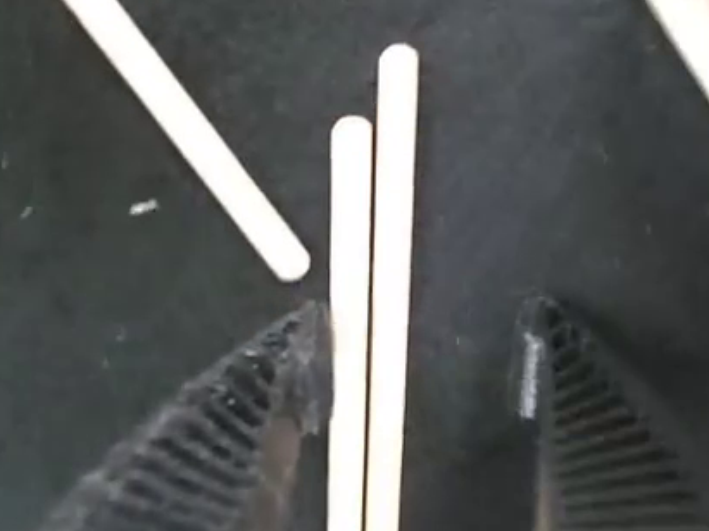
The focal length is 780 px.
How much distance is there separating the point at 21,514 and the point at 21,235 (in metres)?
0.049

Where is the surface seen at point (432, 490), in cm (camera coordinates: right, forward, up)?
(1.4, 13.8, -3.9)

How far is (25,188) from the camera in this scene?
123 mm

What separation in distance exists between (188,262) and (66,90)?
0.032 metres

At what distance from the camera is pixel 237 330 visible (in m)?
0.130

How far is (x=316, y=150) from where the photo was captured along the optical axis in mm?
122

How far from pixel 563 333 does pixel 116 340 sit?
0.071 m

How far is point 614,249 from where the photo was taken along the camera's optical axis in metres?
0.126

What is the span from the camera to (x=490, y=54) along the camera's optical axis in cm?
11.7

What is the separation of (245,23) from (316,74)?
13mm

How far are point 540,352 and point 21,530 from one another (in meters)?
0.093

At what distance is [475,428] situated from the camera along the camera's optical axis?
134 mm

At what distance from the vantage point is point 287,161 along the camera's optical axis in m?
0.122

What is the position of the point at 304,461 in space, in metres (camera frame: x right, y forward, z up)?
(-0.008, 0.136, -0.033)

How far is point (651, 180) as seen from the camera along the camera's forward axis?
0.123 meters

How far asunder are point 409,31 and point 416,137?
0.052ft

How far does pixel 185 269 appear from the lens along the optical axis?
12.7 centimetres

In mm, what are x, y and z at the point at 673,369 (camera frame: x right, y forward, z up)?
(54, 131, -18)
